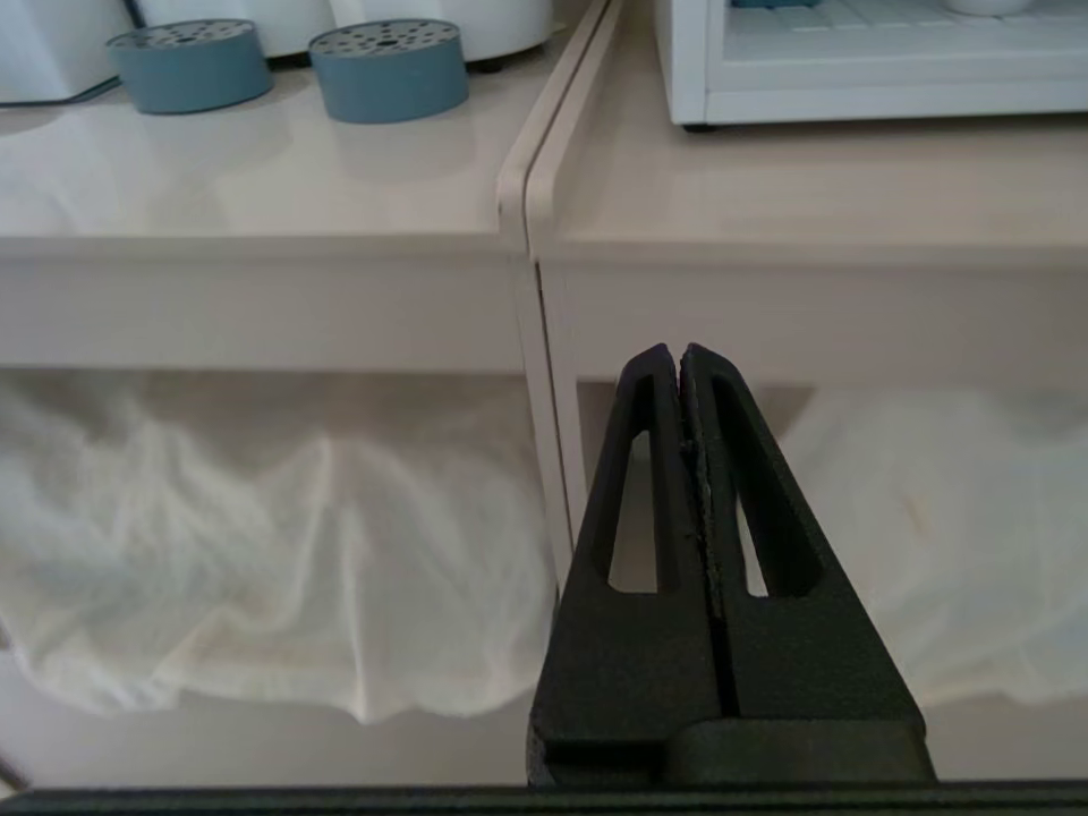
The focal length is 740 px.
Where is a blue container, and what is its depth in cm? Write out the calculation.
Position in the image: (390, 64)
Edge pixels: (319, 83), (462, 58)
Apparent size = sqrt((462 - 319)^2 + (83 - 58)^2) = 145 px
Actual size ≈ 11.1 cm
Distance = focal length * actual size / apparent size = 740 * 11.1 / 145 = 56.6 cm
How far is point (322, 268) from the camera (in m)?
0.44
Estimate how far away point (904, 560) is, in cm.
68.1
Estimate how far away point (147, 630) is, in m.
0.79
